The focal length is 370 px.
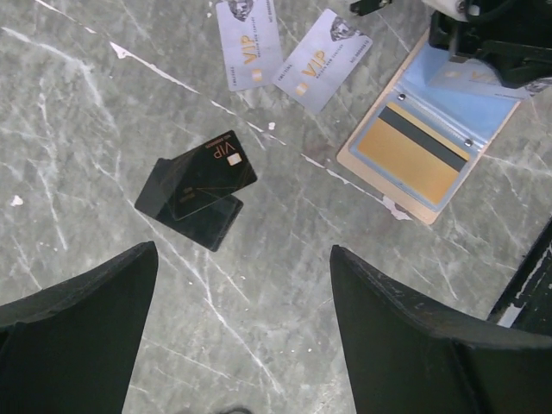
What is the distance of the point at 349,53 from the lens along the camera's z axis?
0.344m

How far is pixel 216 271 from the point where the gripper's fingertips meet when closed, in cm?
20.6

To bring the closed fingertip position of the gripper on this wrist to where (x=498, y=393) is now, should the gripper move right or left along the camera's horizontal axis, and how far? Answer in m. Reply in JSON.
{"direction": "right", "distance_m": 0.044}

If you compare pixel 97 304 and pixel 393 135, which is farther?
pixel 393 135

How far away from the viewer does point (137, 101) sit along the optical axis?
0.349m

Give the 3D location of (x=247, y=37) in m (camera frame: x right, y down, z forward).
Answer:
(-0.027, -0.159, 0.347)

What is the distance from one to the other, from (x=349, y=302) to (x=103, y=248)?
0.298 meters

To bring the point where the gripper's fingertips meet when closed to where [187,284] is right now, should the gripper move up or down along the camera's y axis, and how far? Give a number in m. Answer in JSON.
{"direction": "down", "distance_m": 0.054}

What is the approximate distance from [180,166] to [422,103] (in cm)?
22.6

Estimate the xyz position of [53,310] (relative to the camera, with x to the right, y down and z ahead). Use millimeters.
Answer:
(-48, 22, 77)

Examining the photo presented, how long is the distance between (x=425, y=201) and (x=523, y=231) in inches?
3.68

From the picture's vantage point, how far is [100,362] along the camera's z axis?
0.312ft

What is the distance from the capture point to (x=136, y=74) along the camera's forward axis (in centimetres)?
35.0

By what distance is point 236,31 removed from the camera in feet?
1.140

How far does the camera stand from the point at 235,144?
1.133ft

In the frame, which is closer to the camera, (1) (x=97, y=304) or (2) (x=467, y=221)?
(1) (x=97, y=304)

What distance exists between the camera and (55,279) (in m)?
0.349

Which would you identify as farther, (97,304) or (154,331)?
(154,331)

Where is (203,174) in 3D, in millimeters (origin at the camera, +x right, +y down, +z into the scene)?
(-68, -30, 344)

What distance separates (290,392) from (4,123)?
379mm

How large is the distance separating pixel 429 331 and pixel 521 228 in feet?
1.086

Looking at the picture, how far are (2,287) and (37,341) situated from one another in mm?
366

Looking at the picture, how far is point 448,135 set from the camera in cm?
33.5

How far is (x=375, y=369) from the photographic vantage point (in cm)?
9.4

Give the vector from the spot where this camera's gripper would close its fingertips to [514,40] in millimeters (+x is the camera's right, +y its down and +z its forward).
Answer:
(142, -108, 57)
